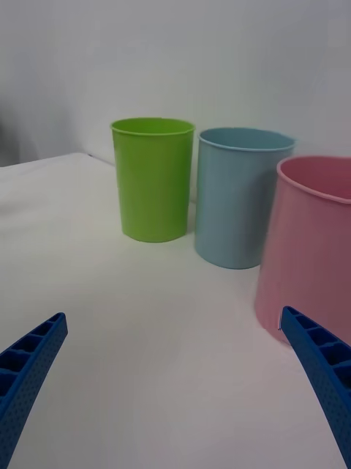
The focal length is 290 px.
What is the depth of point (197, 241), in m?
0.567
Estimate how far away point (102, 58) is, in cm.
85.8
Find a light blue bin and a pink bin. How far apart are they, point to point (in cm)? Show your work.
Light blue bin: at (237, 181), depth ≈ 44.2 cm
Pink bin: at (307, 253), depth ≈ 31.5 cm
Gap in the image plane ≈ 11.4 cm
Depth gap = 44.2 - 31.5 = 12.7 cm
Straight-line distance = √(gap in the image plane² + depth gap²) = √(11.4² + 12.7²) = 17.1 cm
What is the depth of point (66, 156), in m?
1.107
